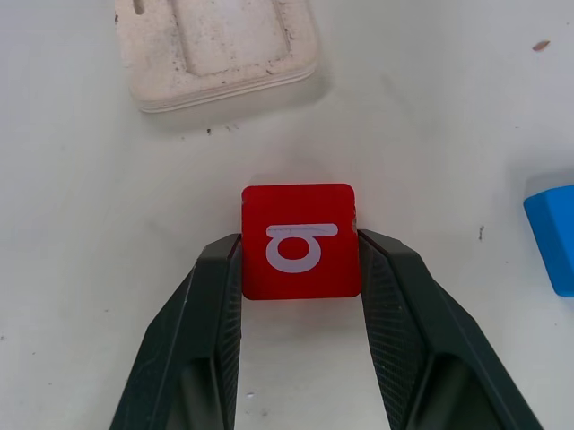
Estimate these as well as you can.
### Camera distance of the spot at (118, 245)? Answer in cm.
About 12.1 cm.

### Camera distance of the spot at (218, 55)? Answer in cm.
About 11.7 cm.

### Camera distance of the spot at (227, 294)? Answer in cm.
About 7.0 cm.

### Camera distance of the spot at (276, 172)? Answer in cm.
About 12.1 cm.

### Camera distance of the spot at (366, 241)? Answer in cm.
About 9.1 cm.

### Camera distance of the spot at (541, 230)? Answer in cm.
About 11.5 cm.

